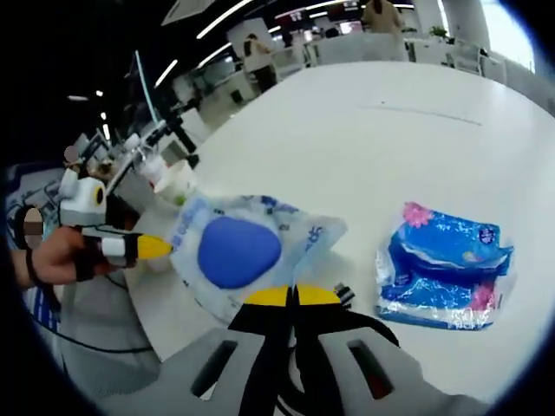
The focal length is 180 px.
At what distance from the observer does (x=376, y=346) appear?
0.04 meters

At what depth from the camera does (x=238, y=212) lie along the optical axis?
0.20 metres

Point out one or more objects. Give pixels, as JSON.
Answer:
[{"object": "blue tissue pack", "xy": [444, 264]}]

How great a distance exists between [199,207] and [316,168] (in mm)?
171

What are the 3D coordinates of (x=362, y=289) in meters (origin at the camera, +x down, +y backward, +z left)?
(0.073, -0.135, -0.065)

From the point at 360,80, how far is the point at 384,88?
13.1 centimetres

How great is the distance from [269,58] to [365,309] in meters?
3.46

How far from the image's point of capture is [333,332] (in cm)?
6.0

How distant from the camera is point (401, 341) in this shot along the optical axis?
0.302 ft

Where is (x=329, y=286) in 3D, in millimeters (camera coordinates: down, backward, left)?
(74, -149, -38)

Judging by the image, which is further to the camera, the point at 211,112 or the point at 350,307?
the point at 211,112

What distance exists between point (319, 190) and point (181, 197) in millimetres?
203

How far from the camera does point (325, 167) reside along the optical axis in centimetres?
24.7

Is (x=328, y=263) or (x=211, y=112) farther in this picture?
(x=211, y=112)

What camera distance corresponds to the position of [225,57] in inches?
123.08

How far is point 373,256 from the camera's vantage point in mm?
150

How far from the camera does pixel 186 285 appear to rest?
169mm
